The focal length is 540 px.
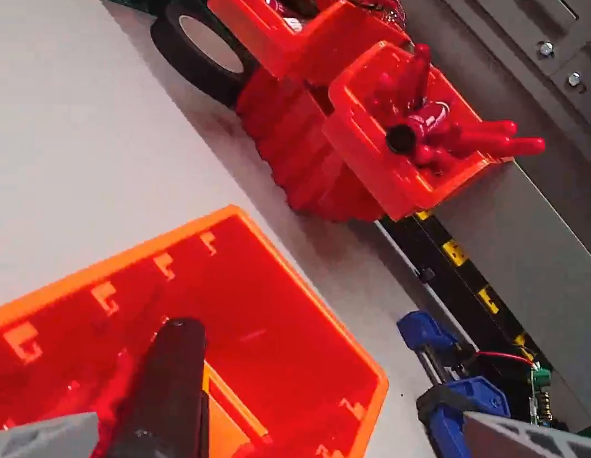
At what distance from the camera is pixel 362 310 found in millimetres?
439

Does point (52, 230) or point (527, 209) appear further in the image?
point (527, 209)

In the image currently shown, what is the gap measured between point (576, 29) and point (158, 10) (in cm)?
38.7

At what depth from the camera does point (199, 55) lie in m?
0.48

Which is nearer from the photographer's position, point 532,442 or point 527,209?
point 532,442

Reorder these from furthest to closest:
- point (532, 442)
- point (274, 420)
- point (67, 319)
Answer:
point (274, 420) → point (67, 319) → point (532, 442)

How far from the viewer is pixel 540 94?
18.31 inches

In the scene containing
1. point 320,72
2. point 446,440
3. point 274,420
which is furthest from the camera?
point 320,72

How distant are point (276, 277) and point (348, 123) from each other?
0.16 metres

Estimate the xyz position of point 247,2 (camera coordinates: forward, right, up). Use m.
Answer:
(0.372, -0.033, 0.157)

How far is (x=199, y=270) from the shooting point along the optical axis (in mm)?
218

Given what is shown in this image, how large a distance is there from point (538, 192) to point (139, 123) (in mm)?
319

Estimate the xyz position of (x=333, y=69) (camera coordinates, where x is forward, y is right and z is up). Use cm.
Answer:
(42.7, 3.0, 12.6)

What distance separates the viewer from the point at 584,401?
441 mm

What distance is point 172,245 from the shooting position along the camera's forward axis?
18.0 centimetres

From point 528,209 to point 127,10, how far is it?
0.40m

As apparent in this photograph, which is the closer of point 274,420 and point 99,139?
point 274,420

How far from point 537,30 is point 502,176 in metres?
0.13

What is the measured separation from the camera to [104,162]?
318 millimetres

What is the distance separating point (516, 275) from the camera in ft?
1.50

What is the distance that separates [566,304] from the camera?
1.445ft

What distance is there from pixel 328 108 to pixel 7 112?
0.846 ft

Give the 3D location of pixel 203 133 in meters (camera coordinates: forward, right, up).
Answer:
(0.443, -0.075, 0.079)
